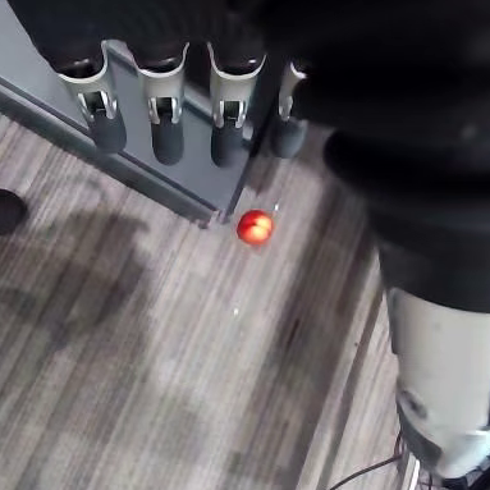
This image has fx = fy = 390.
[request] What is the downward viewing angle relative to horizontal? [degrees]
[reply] 62°
